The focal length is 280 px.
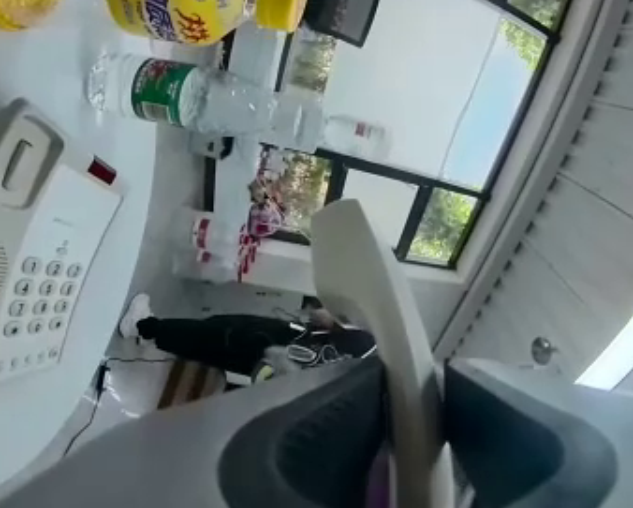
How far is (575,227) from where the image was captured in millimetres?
1593

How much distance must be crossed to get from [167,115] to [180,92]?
0.027 metres

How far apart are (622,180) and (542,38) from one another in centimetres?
152.4

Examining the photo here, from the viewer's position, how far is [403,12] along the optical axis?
1.668 meters

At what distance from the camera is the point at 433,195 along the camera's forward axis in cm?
253.2

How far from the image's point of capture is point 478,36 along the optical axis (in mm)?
1659

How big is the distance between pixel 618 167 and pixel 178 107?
246.7 centimetres

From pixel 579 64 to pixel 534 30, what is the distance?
0.513m

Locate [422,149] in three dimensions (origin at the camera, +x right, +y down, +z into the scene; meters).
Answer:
(0.924, -0.957, 2.309)

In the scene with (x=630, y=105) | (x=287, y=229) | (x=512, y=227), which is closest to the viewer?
(x=630, y=105)

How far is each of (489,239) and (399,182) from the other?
1075 mm

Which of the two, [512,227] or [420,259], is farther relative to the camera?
[420,259]

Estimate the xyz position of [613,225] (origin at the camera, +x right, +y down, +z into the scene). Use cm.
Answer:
(202.4, -13.9, 124.5)

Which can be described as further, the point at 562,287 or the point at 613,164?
the point at 562,287

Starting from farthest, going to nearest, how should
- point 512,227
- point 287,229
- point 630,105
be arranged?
1. point 287,229
2. point 512,227
3. point 630,105

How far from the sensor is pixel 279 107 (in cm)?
26.5

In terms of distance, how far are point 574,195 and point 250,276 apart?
9.019 ft

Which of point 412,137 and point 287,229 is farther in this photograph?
point 287,229

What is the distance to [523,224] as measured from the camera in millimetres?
2164

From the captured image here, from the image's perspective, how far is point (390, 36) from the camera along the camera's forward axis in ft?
5.916

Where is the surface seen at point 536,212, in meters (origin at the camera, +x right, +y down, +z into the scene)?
(2.022, -0.352, 2.067)

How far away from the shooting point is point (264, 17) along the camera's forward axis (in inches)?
4.68

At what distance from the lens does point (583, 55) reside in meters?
1.259
